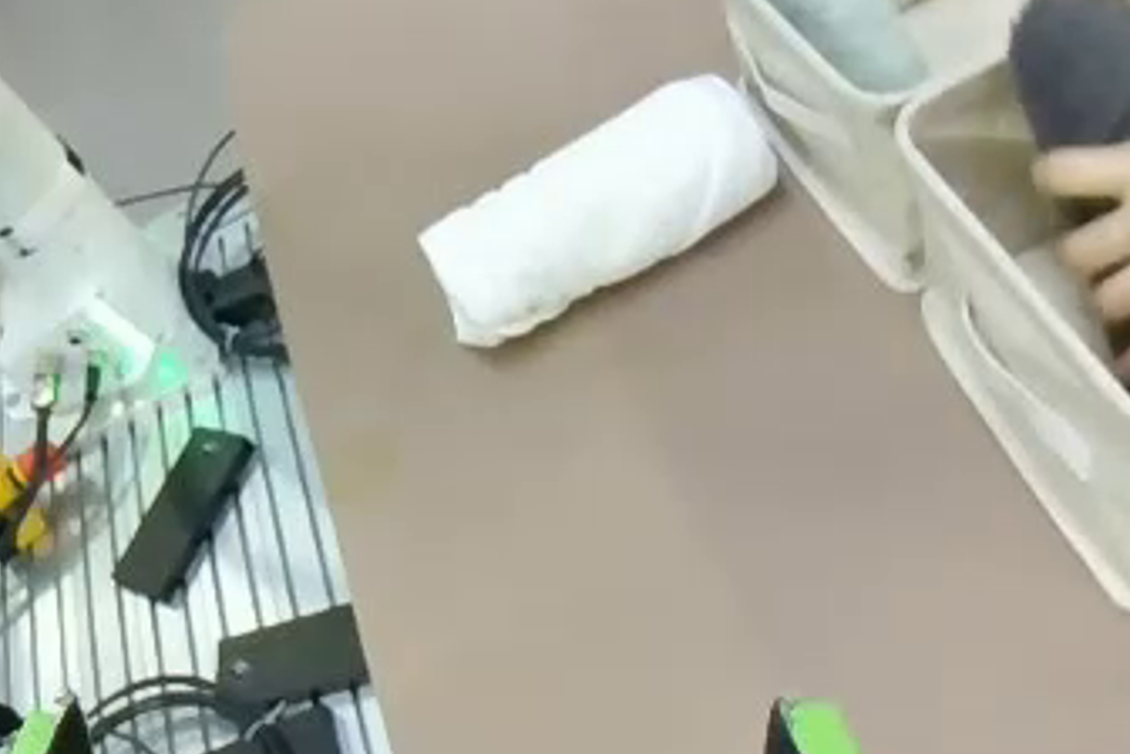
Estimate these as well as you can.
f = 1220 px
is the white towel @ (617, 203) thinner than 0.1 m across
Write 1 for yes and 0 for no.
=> 1
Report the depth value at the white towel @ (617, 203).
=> 679 mm.
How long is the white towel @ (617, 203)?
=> 207 mm, roughly.
